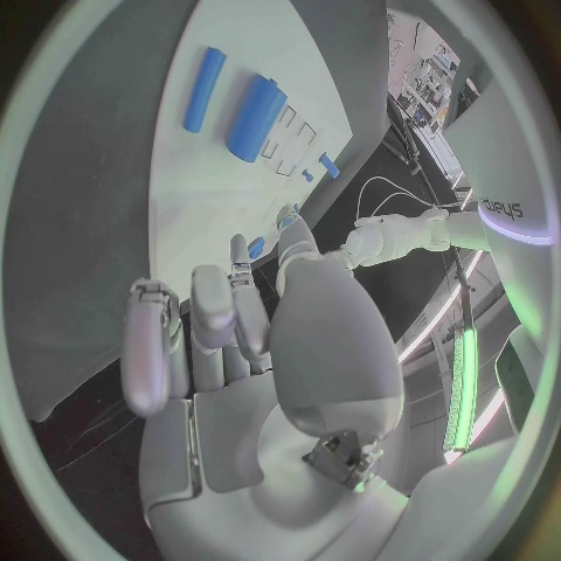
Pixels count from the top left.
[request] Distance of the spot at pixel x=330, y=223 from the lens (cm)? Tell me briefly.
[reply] About 79.2 centimetres.
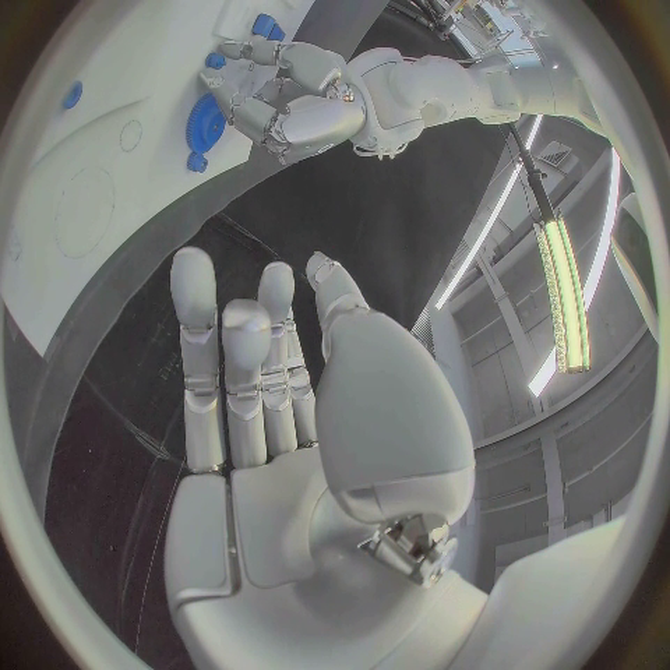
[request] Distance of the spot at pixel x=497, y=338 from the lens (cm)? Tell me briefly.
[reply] About 201.9 centimetres.
